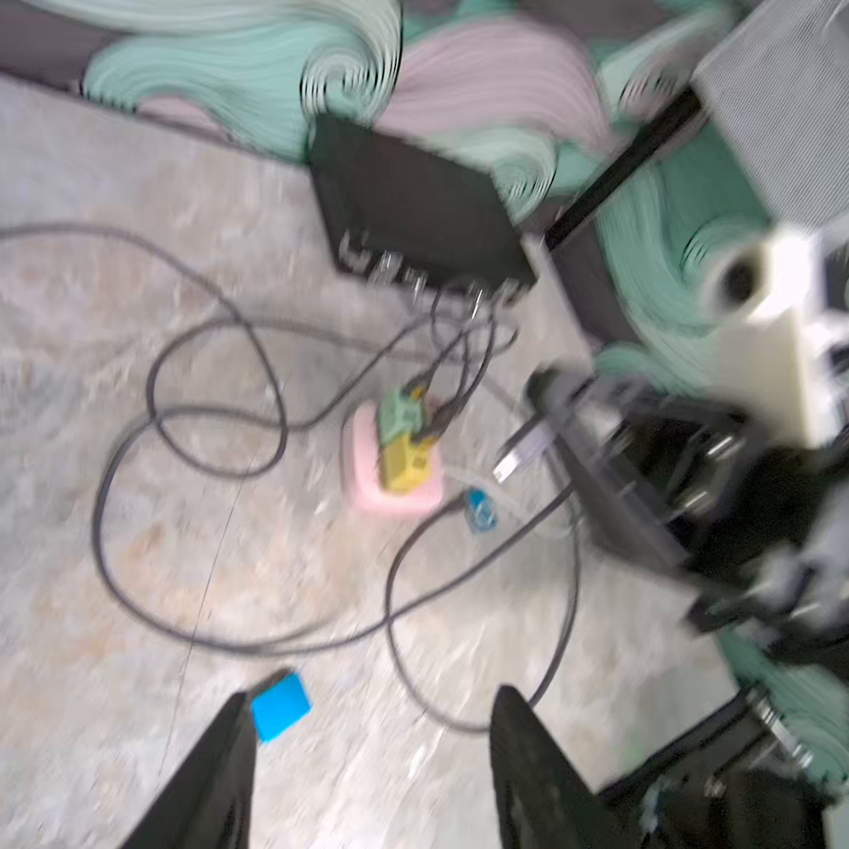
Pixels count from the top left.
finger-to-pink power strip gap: 0.33 m.
